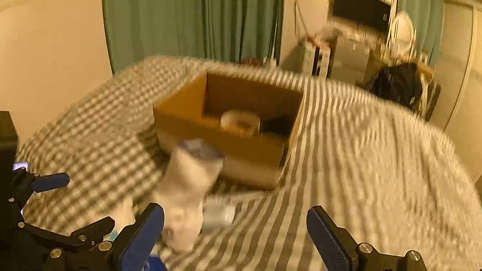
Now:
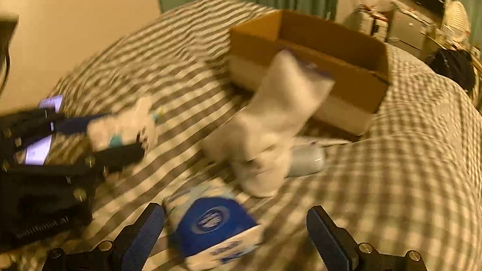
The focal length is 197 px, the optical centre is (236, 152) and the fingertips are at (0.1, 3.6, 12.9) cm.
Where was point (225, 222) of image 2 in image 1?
out of view
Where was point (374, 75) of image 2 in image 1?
[271, 141]
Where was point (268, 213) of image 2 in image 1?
[183, 263]
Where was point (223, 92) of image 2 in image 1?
[153, 162]
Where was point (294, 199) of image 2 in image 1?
[202, 252]
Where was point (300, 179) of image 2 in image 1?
[210, 236]
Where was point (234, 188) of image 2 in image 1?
[161, 245]
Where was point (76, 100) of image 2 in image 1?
[40, 170]
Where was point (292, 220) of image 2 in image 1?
[199, 268]
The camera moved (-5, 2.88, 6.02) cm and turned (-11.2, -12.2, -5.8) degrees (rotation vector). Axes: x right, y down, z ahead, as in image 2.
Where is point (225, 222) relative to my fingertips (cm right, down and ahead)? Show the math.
Match in image 1: out of view, so can't triangulate
Depth ~ 11.7 cm
Right of the camera ~ -0.7 cm
Down from the camera ~ 4.4 cm
From the fingertips = (right, down, depth) - fingertips = (-0.7, 4.4, 11.7) - (0.1, 3.6, 12.9) = (-0.8, 0.8, -1.2) cm
Would closing now pinch that exact spot? yes
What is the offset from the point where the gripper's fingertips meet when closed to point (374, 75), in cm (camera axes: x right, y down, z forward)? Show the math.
Match in image 1: (271, 141)
Lens distortion: too large to triangulate
Depth ~ 15.9 cm
Right of the camera ~ 14.6 cm
Down from the camera ~ -8.1 cm
From the fingertips = (right, down, depth) - fingertips = (14.6, -8.1, 15.9) - (0.1, 3.6, 12.9) = (14.5, -11.7, 3.0) cm
Would closing now pinch that exact spot? no
